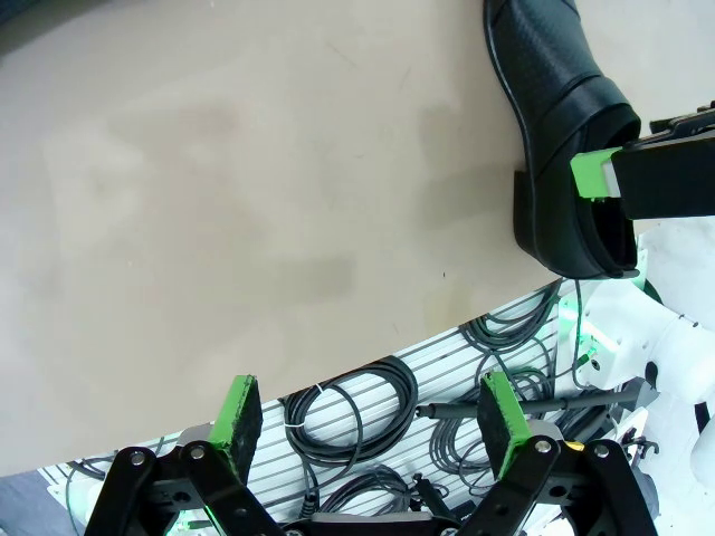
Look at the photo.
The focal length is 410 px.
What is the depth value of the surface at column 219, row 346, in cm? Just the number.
27.2

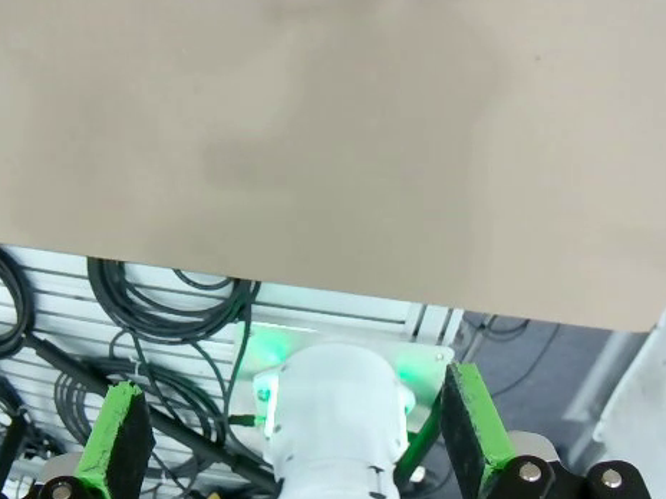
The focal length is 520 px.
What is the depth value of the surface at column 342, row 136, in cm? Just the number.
30.7

